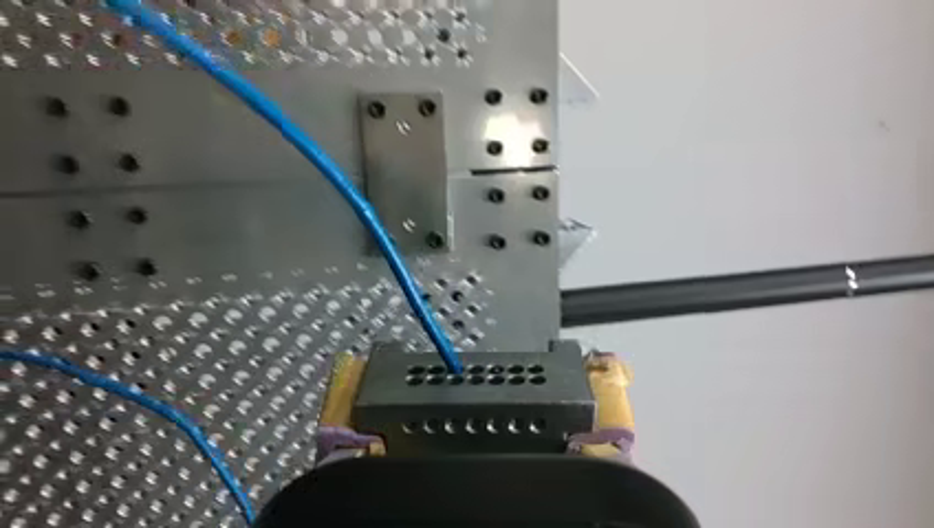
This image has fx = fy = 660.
Operator: How long is the metal plate? [mm] A rough figure will do. Just the number.
Robot: 97
Operator: the metal plate, width
[mm] A rough figure will do. Just the number.
Robot: 49
Operator: What depth would a depth sensor at the camera report for the metal plate? [mm] A rough figure will do. Just the number.
Robot: 402
